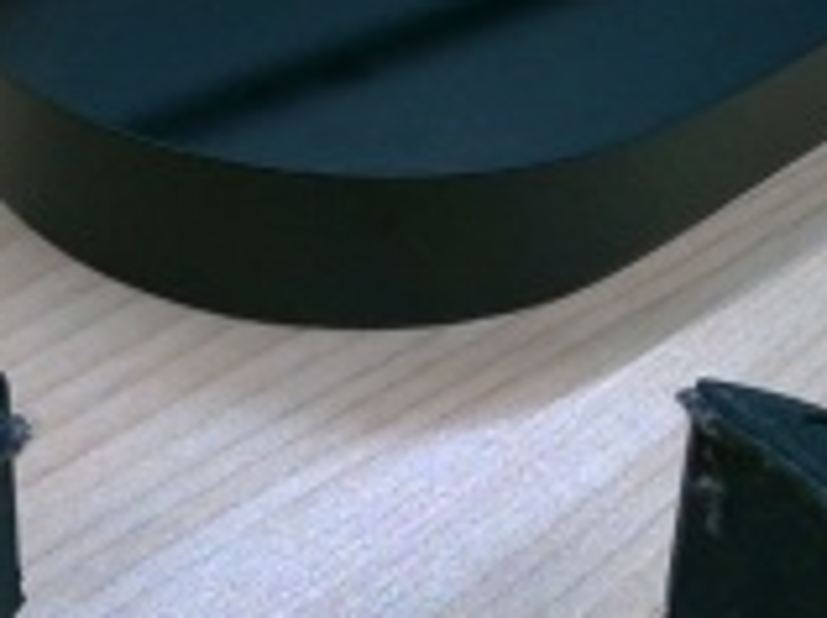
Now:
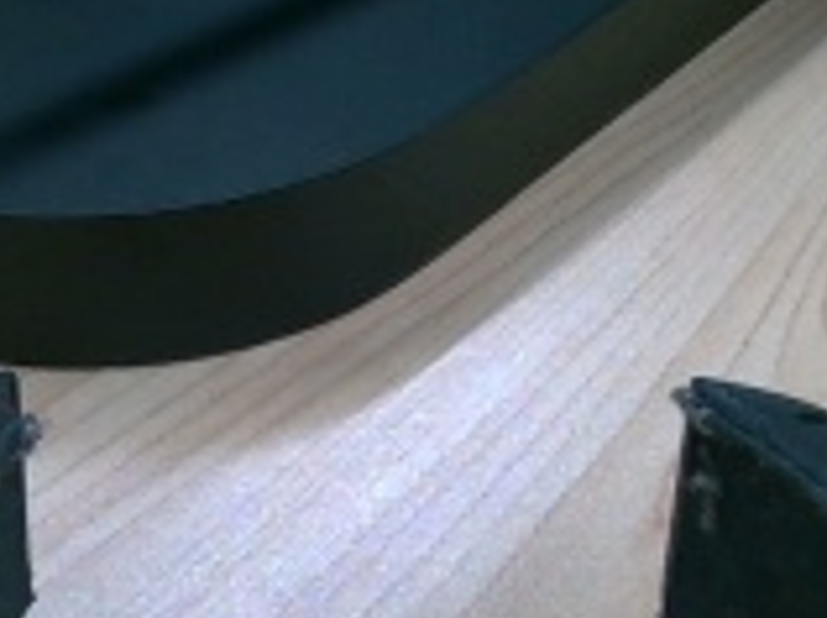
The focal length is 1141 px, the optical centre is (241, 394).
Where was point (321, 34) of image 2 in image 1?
[537, 24]
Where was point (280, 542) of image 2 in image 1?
[480, 513]
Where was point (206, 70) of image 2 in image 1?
[420, 49]
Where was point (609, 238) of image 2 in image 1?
[823, 254]
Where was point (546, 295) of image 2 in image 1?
[756, 304]
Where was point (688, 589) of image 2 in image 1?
on the gripper
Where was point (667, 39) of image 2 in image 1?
out of view
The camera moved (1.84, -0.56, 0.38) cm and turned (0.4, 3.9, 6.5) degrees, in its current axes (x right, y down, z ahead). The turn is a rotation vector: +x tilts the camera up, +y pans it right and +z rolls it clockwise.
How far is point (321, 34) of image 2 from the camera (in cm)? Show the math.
Same point in image 1: (537, 24)
Lens distortion: small
Without the rotation = (537, 24) rotated by (-0.4, -3.9, -6.5) degrees = (413, 12)
Disparity in x = 413 - 321 = 92 px
Pixels from centre = 413 - 241 = 172 px
Depth = (focal length * move right - pixels from centre * move ahead) / disparity = (1141 * 1.84 - 172 * 0.38) / 92 = (2099.44 - 65.36) / 92 = 2034.08 / 92 = 22.1 cm
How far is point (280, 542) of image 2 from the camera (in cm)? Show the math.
Same point in image 1: (480, 513)
Lens distortion: small
Without the rotation = (480, 513) rotated by (-0.4, -3.9, -6.5) degrees = (412, 496)
Disparity in x = 412 - 280 = 132 px
Pixels from centre = 412 - 241 = 171 px
Depth = (focal length * move right - pixels from centre * move ahead) / disparity = (1141 * 1.84 - 171 * 0.38) / 132 = (2099.44 - 64.98) / 132 = 2034.46 / 132 = 15.4 cm
